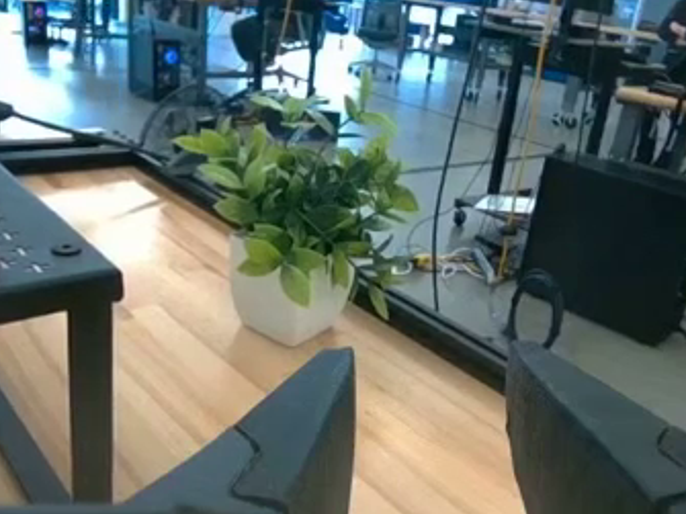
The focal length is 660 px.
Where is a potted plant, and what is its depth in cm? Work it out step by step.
Pixel: (310, 197)
Edge pixels: (231, 238), (398, 178)
Apparent size = √((398 − 231)² + (238 − 178)²) = 177 px
Real size ≈ 11.3 cm
Distance from the camera = focal length × real size / apparent size = 660 × 11.3 / 177 = 42.1 cm
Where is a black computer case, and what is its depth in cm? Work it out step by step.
Pixel: (623, 213)
Edge pixels: (587, 317), (638, 166)
Apparent size = √((638 − 587)² + (317 − 166)²) = 159 px
Real size ≈ 56.9 cm
Distance from the camera = focal length × real size / apparent size = 660 × 56.9 / 159 = 236.2 cm
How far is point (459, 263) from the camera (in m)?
2.805
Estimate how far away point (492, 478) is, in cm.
37.5
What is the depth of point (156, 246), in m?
0.584
